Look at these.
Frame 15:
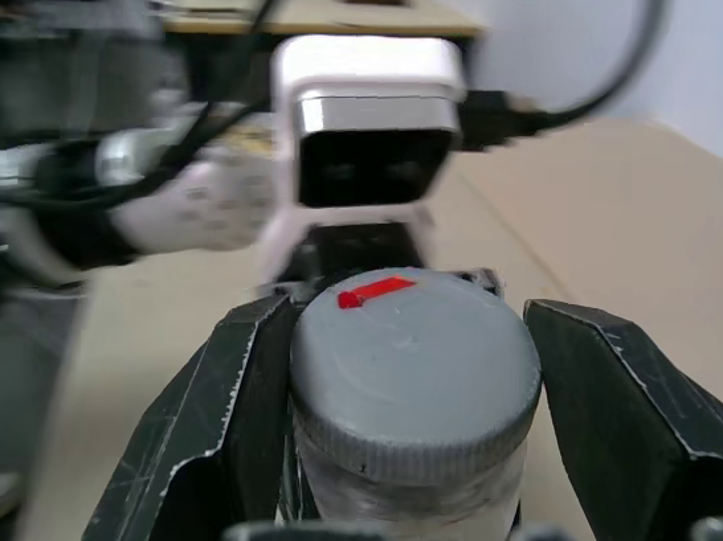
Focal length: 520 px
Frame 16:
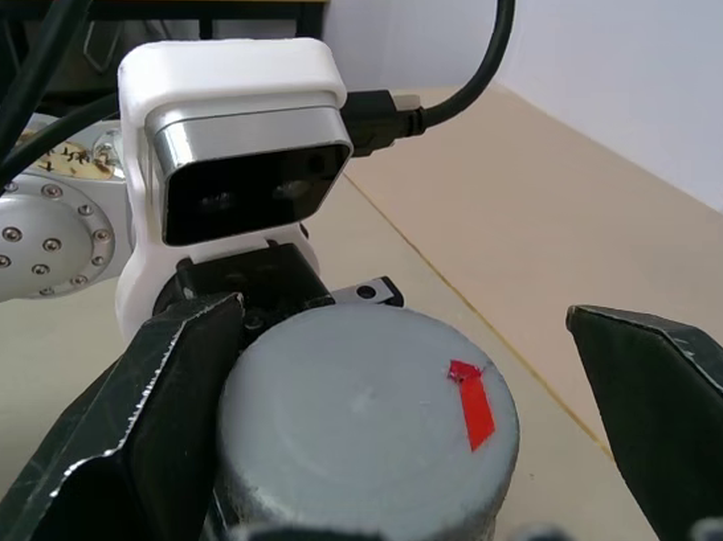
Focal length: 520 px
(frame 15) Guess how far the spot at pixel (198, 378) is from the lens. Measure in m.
0.068m
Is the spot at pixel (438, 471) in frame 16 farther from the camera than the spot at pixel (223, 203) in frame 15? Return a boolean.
false
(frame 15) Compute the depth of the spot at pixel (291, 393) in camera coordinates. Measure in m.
0.094m
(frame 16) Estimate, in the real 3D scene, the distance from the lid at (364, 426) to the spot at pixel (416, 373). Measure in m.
0.015m
